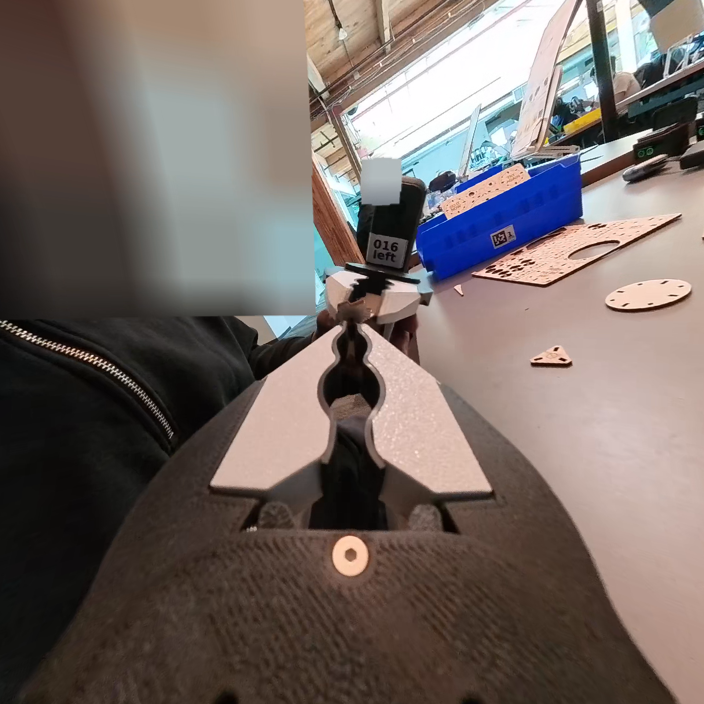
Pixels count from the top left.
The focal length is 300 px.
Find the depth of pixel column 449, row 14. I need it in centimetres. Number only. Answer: 465.9
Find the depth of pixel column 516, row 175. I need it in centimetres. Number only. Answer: 66.6
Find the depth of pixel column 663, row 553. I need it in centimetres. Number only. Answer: 11.8
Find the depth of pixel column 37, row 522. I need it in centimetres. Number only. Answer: 12.9
